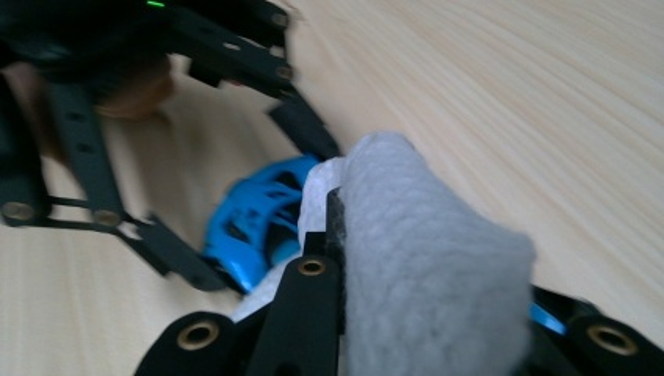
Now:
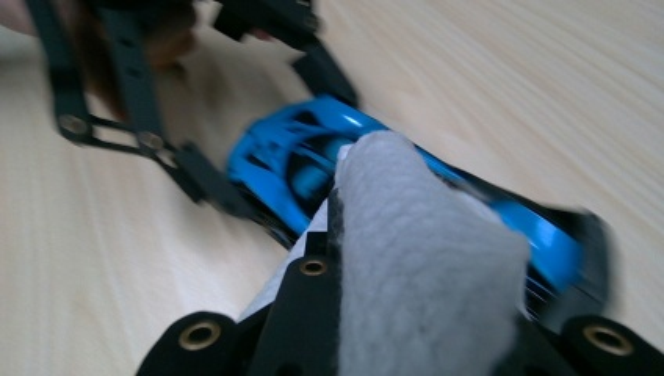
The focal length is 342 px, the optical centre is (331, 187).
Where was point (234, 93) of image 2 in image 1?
[216, 145]
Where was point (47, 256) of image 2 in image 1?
[22, 334]
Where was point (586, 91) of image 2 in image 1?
[587, 133]
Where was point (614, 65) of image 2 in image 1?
[618, 100]
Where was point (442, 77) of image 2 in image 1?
[432, 121]
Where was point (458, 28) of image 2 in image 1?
[449, 63]
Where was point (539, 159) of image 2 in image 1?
[535, 215]
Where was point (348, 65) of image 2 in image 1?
[333, 109]
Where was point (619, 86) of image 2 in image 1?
[624, 126]
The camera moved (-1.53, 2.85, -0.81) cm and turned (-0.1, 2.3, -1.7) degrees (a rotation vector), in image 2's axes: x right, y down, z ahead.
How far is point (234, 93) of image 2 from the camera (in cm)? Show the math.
Same point in image 1: (216, 145)
Lens distortion: small
With the camera's turn undone = (216, 145) rotated by (0.1, -2.3, 1.7) degrees = (202, 140)
Parallax in y = 140 − 93 = 47 px
Pixels from centre = 140 − 187 = -47 px
Depth = (focal length × move down − pixels from centre × move ahead) ÷ parallax = (342 × 2.85 − (-47) × (-0.81)) ÷ 47 = (974.7 − 38.07) ÷ 47 = 936.63 ÷ 47 = 19.9 cm
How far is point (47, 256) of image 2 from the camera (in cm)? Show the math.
Same point in image 1: (22, 334)
Lens distortion: small
With the camera's turn undone = (22, 334) rotated by (0.1, -2.3, 1.7) degrees = (-8, 329)
Parallax in y = 329 − 256 = 73 px
Pixels from centre = 329 − 187 = 142 px
Depth = (focal length × move down − pixels from centre × move ahead) ÷ parallax = (342 × 2.85 − 142 × (-0.81)) ÷ 73 = (974.7 − (-115.02)) ÷ 73 = 1089.72 ÷ 73 = 14.9 cm
